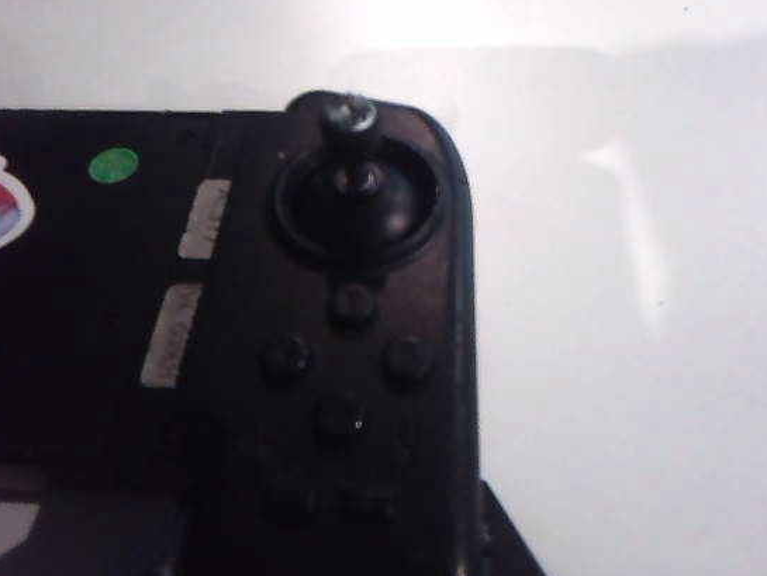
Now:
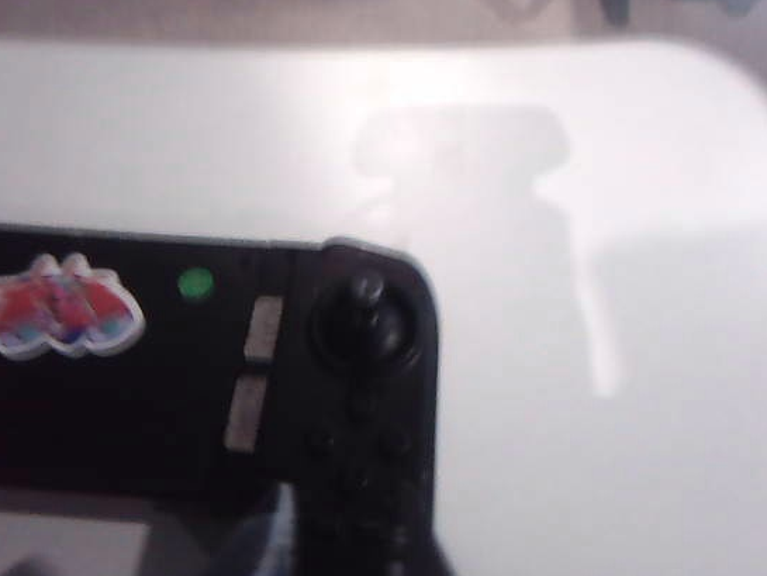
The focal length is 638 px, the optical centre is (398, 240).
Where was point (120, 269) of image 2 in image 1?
[10, 154]
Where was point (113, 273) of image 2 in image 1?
[0, 160]
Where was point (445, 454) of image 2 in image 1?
[483, 395]
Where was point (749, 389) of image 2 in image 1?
out of view
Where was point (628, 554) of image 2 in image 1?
out of view
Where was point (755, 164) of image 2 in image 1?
out of view
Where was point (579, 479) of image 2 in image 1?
[683, 423]
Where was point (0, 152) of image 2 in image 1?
out of view
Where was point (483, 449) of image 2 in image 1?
[538, 387]
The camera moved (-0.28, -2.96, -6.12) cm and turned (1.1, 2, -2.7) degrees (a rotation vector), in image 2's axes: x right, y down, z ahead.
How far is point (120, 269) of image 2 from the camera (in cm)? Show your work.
In image 1: (10, 154)
Lens distortion: small
Corrected for the turn = (10, 154) rotated by (-1.1, -2, 2.7) degrees = (-16, 146)
Parallax in x = -16 − 120 = -136 px
Pixels from centre = -16 − 398 = -414 px
Depth = (focal length × move right − pixels from centre × move ahead) / parallax = (638 × (-0.28) − (-414) × (-6.12)) / (-136) = (-178.64 − 2533.68) / (-136) = -2712.32 / (-136) = 19.9 cm
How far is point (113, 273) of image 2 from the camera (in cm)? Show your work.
In image 1: (0, 160)
Lens distortion: small
Corrected for the turn = (0, 160) rotated by (-1.1, -2, 2.7) degrees = (-27, 151)
Parallax in x = -27 − 113 = -140 px
Pixels from centre = -27 − 398 = -425 px
Depth = (focal length × move right − pixels from centre × move ahead) / parallax = (638 × (-0.28) − (-425) × (-6.12)) / (-140) = (-178.64 − 2601) / (-140) = -2779.64 / (-140) = 19.9 cm
